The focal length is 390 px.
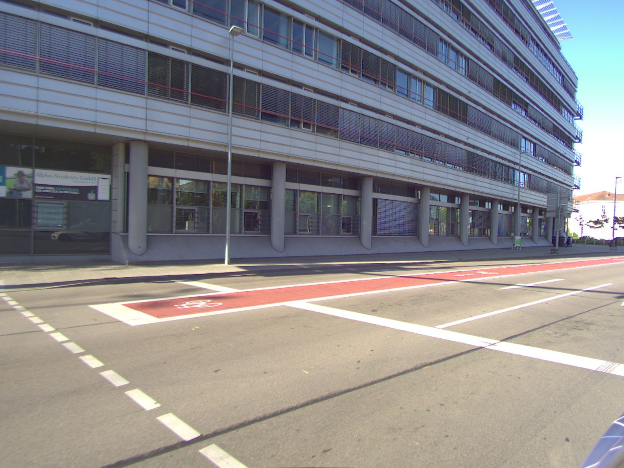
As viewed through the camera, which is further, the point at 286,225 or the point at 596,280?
the point at 286,225

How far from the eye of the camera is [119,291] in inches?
362

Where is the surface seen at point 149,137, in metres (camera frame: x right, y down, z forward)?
(-5.71, -3.28, 13.59)

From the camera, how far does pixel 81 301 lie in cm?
797

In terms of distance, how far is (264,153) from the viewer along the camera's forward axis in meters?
16.4

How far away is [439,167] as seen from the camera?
82.4ft

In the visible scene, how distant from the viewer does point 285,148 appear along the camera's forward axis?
16.9 m

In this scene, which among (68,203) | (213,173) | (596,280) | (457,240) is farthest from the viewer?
(457,240)

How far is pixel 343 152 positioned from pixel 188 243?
8.59 meters

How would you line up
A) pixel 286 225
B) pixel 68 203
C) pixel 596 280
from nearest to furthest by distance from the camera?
pixel 596 280
pixel 68 203
pixel 286 225

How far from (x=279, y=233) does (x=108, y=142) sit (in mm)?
7564

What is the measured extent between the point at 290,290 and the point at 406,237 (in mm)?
16366

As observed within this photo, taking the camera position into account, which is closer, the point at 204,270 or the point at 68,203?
the point at 204,270

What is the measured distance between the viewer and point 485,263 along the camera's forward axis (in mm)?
19709

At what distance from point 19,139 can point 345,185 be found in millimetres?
14258

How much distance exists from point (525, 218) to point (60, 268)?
4164cm

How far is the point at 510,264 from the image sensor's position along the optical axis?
65.5 feet

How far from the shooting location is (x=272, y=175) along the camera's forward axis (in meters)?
18.0

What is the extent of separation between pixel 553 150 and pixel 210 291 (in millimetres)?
46617

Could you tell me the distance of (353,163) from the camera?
64.3 ft

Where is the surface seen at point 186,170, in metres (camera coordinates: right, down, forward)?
(-4.99, -2.42, 15.42)

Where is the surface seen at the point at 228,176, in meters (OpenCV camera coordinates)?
(-3.21, -2.13, 14.87)

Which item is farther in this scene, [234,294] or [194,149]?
[194,149]
